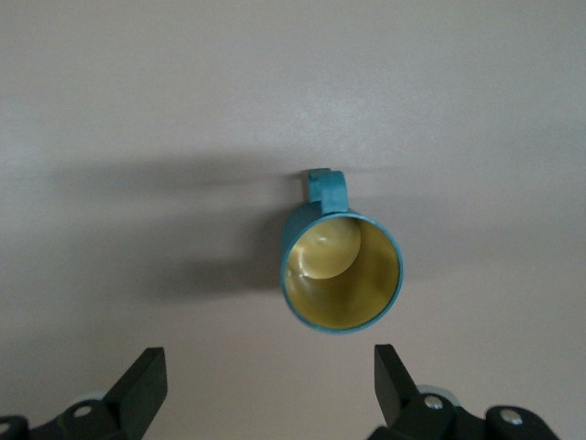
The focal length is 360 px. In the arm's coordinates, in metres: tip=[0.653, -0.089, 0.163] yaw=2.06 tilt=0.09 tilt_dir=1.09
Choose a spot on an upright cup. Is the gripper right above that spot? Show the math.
Upright cup: at (341, 274)
Spot straight below the gripper: (272, 253)
Gap right in the image ≈ 0.062 m
Gap up in the image ≈ -0.018 m
Image right, in the arm's axes = (cos(yaw), sin(yaw)) = (cos(2.06), sin(2.06)) = (-0.470, 0.883)
Image up, in the arm's axes = (-sin(yaw), cos(yaw)) = (-0.883, -0.470)
Move = gap right × image right + gap up × image up = 0.062 × (-0.470, 0.883) + (-0.018) × (-0.883, -0.470) = (-0.013, 0.063) m
Target = tip + move = (0.653, -0.089) + (-0.013, 0.063) = (0.640, -0.026) m
Distance to move = √((-0.013)² + 0.063²) = 0.064 m
Lined up (within 0.02 m)? 0.064 ≥ 0.02, so no
